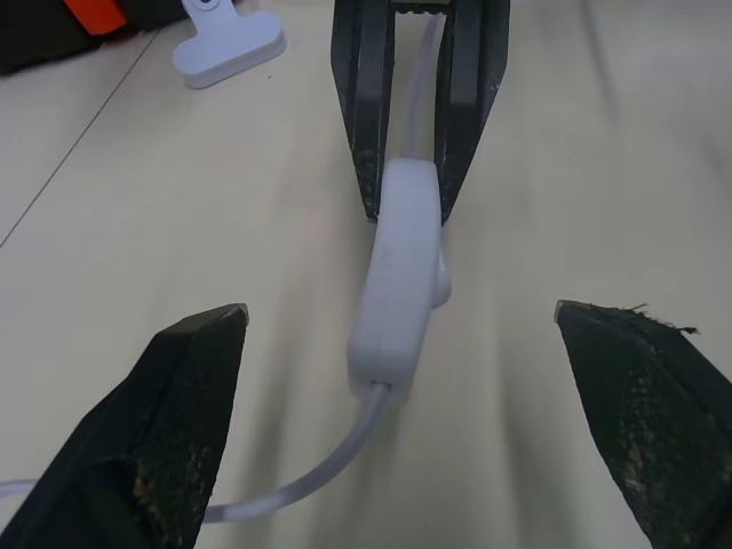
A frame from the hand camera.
Which of the point at (x=213, y=380) and the point at (x=540, y=428) is the camera farther from? Answer: The point at (x=540, y=428).
Which of the point at (x=178, y=531) and the point at (x=294, y=55) is the camera farther from? Answer: The point at (x=294, y=55).
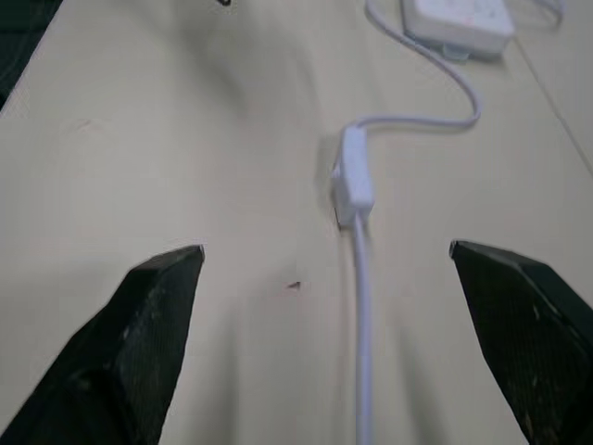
Which of the point at (x=351, y=388) and the point at (x=476, y=83) is the camera farther from? Answer: The point at (x=476, y=83).
Which of the point at (x=250, y=71) and the point at (x=286, y=280) is the camera farther from? Answer: The point at (x=250, y=71).
